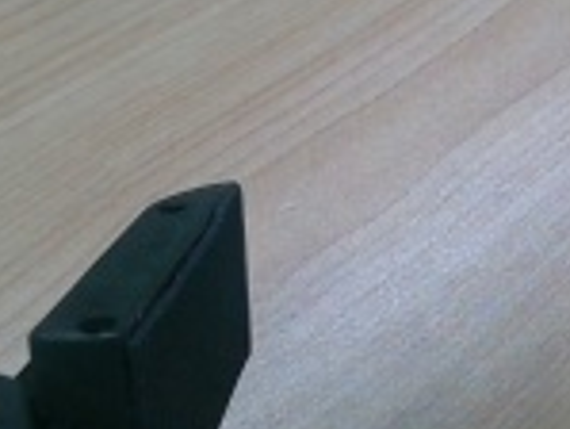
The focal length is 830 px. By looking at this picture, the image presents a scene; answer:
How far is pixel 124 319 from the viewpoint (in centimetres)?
7.1

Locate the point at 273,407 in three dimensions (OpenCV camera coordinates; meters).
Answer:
(-0.001, 0.029, 0.129)

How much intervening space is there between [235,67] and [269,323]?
6.0 centimetres

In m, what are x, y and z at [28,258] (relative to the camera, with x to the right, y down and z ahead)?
(-0.043, 0.007, 0.151)

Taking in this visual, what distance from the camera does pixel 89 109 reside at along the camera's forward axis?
170 mm

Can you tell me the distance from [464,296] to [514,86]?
50 mm

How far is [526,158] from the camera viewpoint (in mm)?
151

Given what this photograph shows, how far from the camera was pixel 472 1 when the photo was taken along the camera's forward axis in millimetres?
178

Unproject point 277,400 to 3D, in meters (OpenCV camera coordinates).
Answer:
(-0.001, 0.028, 0.130)

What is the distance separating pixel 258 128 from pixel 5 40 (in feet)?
0.20

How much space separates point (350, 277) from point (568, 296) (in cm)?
3.7

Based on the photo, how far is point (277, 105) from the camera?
166mm

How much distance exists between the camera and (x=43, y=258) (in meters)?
0.15

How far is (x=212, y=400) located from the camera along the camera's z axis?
8.9 cm

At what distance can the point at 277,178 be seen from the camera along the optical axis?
0.15 m

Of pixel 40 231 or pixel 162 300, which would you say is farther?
pixel 40 231

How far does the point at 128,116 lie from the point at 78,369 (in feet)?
0.34

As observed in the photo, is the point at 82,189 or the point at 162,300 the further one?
the point at 82,189

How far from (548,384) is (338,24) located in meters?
0.09

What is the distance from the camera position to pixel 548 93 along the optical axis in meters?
0.16
